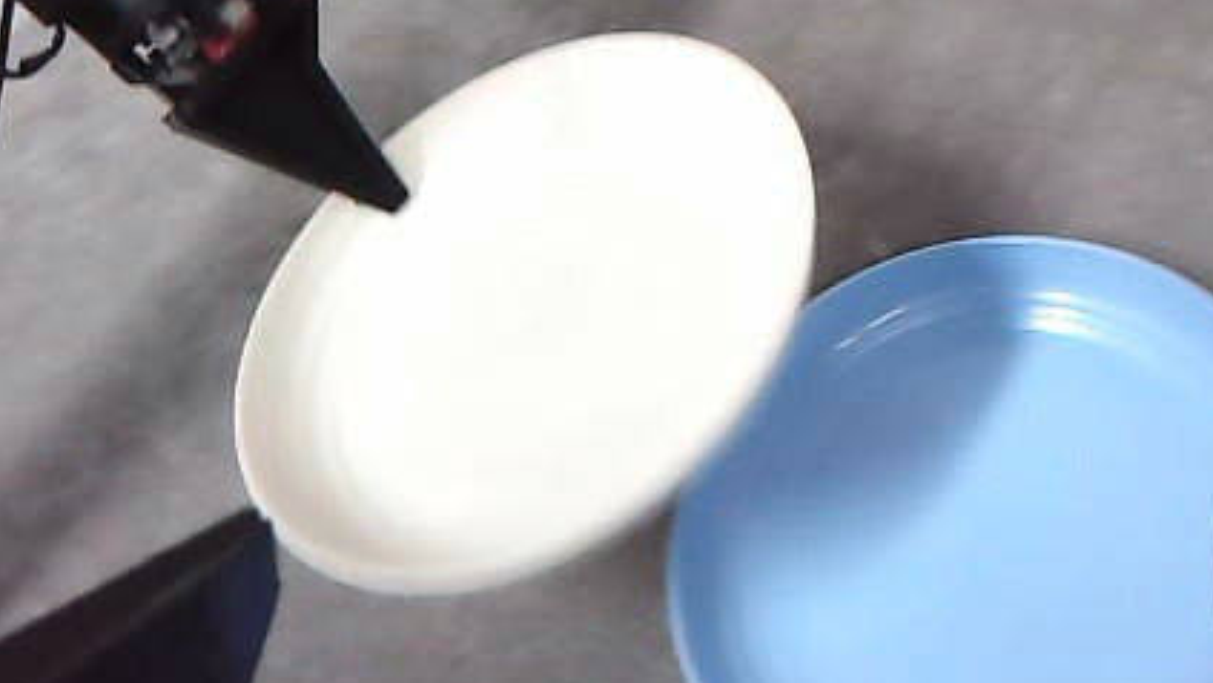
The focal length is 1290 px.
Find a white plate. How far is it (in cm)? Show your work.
Pixel: (486, 371)
Edges: (289, 548), (770, 84)
Size in pixels = √((770 − 289)² + (548 − 84)²) = 668 px
Actual size ≈ 18.8 cm
Distance = focal length × actual size ÷ size in pixels = 1290 × 18.8 ÷ 668 = 36.3 cm
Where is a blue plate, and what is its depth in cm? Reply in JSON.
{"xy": [959, 644], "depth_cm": 39.0}
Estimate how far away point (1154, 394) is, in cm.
41.2
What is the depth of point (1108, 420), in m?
0.413
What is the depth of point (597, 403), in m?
0.373
